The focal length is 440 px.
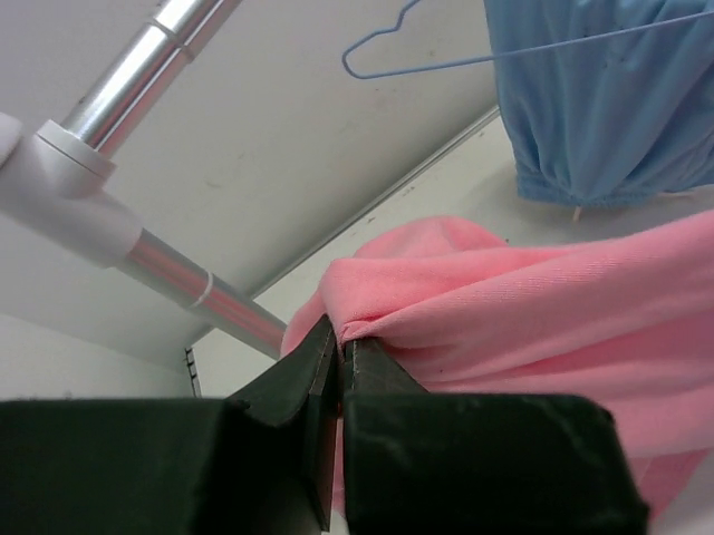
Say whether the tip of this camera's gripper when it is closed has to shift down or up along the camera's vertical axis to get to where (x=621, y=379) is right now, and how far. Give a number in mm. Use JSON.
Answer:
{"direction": "down", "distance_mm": 22}

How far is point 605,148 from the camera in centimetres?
43.5

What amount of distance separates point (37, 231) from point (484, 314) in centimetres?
14.8

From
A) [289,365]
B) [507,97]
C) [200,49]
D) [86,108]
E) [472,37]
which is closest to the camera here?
[289,365]

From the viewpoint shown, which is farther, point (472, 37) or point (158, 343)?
point (158, 343)

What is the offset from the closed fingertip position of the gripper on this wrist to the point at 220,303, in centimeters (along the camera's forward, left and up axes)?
(5.1, 5.8, 0.2)

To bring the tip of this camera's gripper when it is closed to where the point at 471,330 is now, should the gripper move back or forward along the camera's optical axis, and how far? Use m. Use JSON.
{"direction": "back", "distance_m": 0.023}

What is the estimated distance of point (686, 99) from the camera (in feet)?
1.192

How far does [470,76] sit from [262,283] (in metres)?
0.526

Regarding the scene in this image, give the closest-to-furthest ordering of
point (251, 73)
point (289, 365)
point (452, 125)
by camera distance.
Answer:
point (289, 365), point (251, 73), point (452, 125)

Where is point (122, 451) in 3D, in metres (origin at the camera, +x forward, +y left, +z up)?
(0.032, 0.018, -0.013)

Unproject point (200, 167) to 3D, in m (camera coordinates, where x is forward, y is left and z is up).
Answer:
(0.642, 0.236, 0.157)

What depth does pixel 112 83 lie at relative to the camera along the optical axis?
0.155 meters

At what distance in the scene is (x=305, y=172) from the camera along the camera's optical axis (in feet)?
2.386

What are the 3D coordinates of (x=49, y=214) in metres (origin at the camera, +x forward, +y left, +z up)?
(0.143, 0.103, 0.020)

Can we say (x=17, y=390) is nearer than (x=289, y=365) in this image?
No

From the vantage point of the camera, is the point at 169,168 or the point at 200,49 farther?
the point at 169,168

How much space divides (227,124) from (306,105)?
0.394ft

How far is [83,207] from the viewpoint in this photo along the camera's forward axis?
14.8 cm

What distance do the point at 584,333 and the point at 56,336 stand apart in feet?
2.650

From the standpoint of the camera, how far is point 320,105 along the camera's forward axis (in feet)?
2.164

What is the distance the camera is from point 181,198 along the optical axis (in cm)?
66.2

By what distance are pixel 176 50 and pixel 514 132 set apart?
422 millimetres

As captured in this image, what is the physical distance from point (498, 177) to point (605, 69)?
0.992 feet

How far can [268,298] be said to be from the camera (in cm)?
78.7

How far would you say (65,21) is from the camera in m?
0.452

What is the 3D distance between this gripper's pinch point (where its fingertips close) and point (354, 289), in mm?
27
